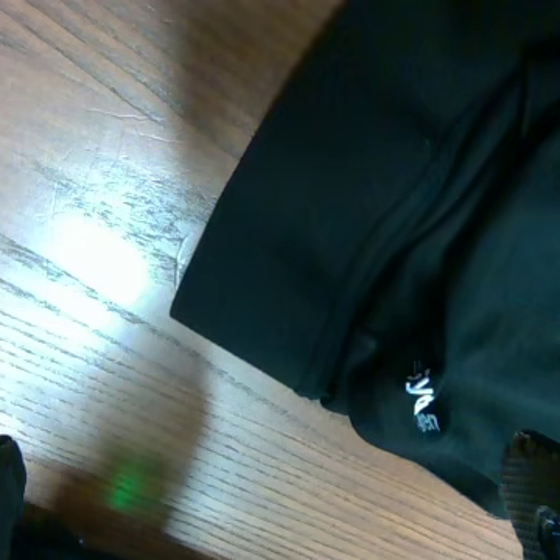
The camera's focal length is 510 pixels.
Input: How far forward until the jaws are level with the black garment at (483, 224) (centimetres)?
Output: 10.6
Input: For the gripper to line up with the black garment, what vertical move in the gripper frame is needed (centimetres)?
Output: up 0.9
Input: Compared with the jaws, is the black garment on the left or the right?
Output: right
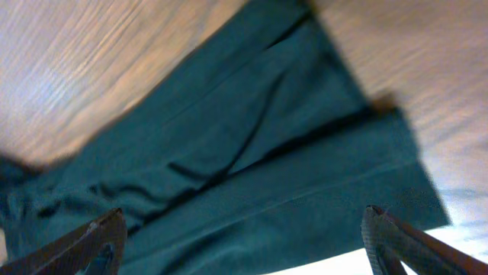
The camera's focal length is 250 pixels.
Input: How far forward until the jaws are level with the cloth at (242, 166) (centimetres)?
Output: 13.6
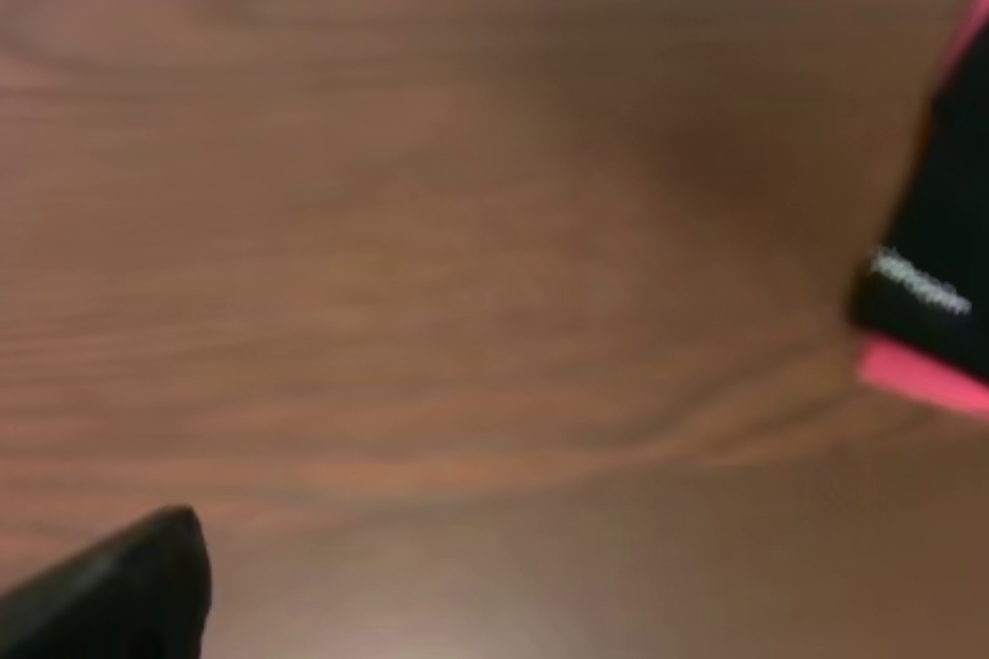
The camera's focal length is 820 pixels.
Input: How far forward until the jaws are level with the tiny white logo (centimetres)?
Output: 25.3
